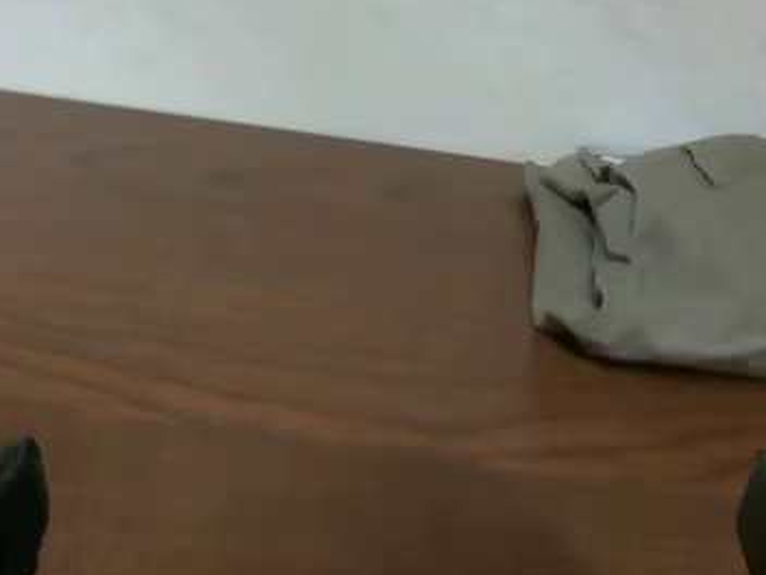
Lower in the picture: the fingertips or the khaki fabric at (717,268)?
the fingertips

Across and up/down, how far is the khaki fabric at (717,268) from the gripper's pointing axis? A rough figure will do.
right by 0.19 meters, down by 0.12 meters

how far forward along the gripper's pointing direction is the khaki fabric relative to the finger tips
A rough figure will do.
about 0.31 meters

